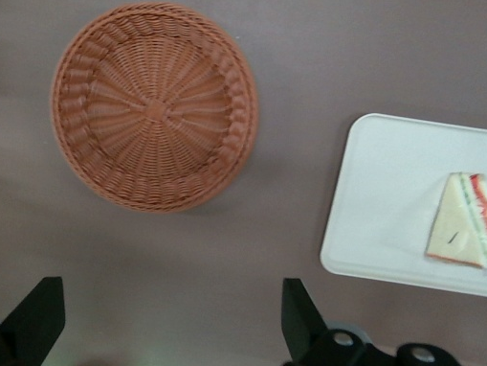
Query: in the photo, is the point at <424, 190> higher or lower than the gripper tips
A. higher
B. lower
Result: A. higher
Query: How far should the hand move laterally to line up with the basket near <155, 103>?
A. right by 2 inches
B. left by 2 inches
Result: B. left by 2 inches
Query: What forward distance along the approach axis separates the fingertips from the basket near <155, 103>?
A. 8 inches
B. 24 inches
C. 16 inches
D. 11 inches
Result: C. 16 inches
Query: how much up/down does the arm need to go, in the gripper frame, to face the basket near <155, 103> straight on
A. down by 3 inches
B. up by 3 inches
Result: B. up by 3 inches
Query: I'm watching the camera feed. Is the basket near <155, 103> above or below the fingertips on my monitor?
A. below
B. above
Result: B. above
